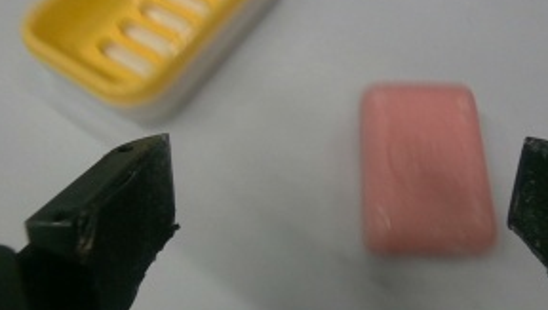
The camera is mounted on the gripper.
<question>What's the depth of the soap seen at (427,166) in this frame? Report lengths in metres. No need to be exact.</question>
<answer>The soap seen at (427,166) has a depth from the camera of 0.17 m.</answer>
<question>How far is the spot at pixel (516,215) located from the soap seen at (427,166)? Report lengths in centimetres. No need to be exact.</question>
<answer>The distance of the spot at pixel (516,215) from the soap seen at (427,166) is about 8 cm.</answer>
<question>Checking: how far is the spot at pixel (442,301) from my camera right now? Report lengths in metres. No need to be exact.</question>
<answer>From the lens, the spot at pixel (442,301) is about 0.18 m away.</answer>
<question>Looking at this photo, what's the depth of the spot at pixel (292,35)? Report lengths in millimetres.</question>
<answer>The spot at pixel (292,35) lies at roughly 245 mm from the camera.</answer>
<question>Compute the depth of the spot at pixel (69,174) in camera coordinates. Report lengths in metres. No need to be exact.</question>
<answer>In camera coordinates, the spot at pixel (69,174) has a depth of 0.22 m.</answer>
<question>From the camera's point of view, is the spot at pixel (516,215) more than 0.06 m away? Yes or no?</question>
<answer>yes</answer>
